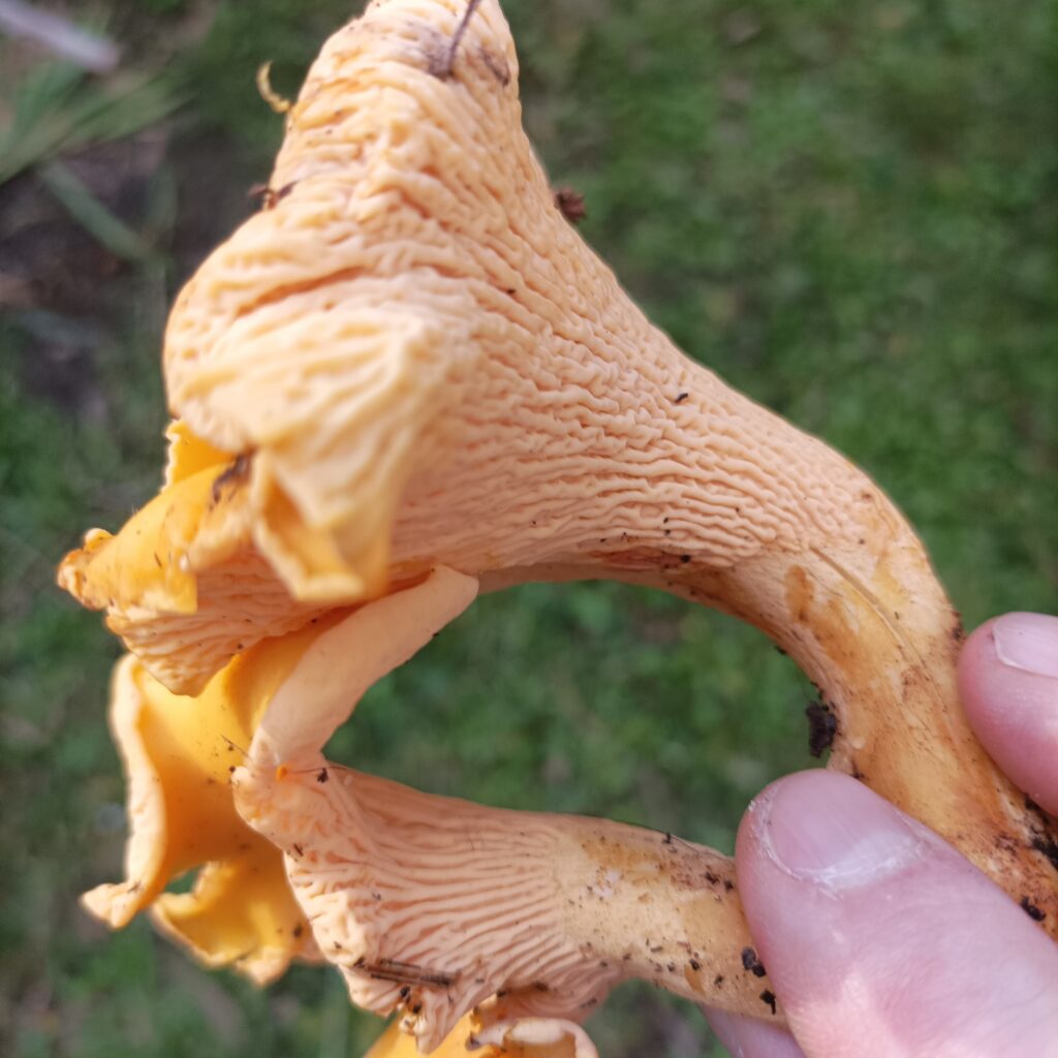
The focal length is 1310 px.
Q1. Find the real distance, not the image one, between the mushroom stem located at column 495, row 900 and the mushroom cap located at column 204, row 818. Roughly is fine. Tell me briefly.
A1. Best guess: 3 centimetres.

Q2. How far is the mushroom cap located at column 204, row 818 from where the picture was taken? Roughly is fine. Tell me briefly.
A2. Approximately 13 centimetres.

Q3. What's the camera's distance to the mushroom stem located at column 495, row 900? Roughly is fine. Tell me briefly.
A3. Somewhere near 13 centimetres.

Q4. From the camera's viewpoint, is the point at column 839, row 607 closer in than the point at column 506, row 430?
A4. no

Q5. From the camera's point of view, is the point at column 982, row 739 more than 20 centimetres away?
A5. no

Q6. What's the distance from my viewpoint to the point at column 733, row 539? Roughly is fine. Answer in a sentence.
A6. The camera is 13 centimetres from the point at column 733, row 539.

